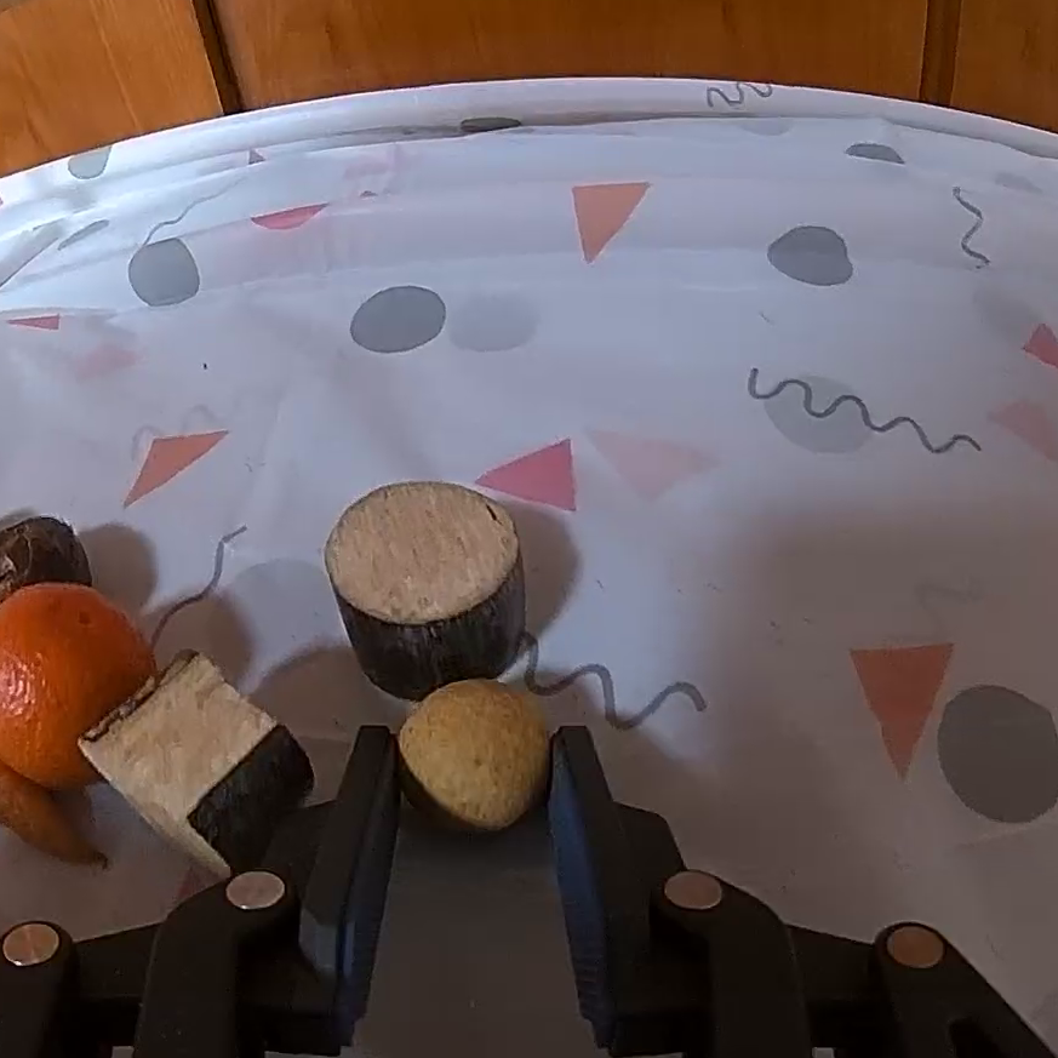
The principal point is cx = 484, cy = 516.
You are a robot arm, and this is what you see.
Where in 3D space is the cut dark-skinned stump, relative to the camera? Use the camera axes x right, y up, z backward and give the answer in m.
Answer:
-0.007, -0.008, -0.126
